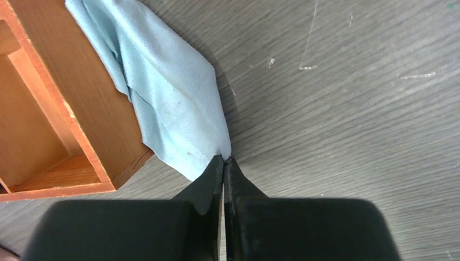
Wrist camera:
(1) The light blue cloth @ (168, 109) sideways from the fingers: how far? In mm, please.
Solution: left 31
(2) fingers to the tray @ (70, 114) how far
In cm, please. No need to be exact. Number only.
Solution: 9
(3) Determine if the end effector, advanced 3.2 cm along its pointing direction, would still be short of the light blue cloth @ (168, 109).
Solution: No.
